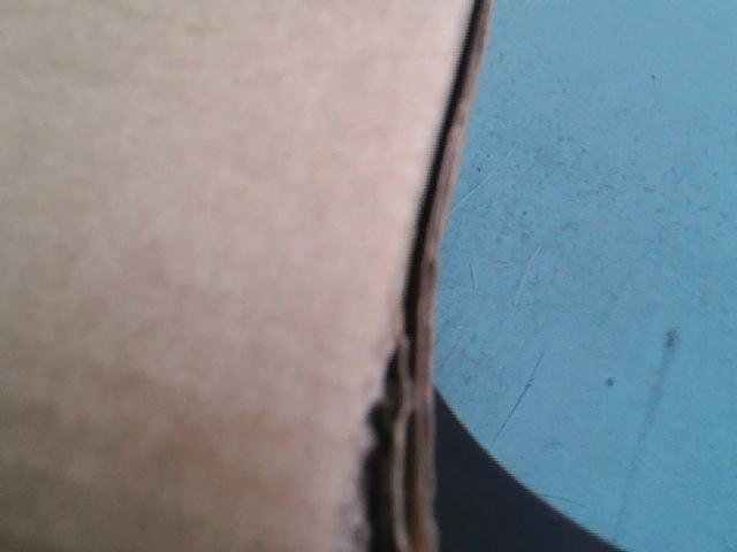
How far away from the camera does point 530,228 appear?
278mm

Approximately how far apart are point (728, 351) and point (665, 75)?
0.502ft

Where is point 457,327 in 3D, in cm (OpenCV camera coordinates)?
(4.1, 3.5, 25.7)

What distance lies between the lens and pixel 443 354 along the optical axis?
25.2cm

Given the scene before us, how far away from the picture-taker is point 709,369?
26.3 cm

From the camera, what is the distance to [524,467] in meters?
0.240

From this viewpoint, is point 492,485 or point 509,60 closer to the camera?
point 492,485

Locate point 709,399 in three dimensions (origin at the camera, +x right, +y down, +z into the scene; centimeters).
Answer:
(15.4, 6.8, 25.9)

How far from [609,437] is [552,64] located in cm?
19.3

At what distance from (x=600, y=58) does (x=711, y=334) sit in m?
0.157

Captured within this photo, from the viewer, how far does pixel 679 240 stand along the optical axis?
0.933 feet

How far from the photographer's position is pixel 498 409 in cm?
24.7

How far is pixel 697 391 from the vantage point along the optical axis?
0.850 feet

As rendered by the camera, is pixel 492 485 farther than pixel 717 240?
No

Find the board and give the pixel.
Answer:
(209, 230)

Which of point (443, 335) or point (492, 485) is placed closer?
point (492, 485)

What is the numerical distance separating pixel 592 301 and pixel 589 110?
10.6cm

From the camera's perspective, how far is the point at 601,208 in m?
0.286
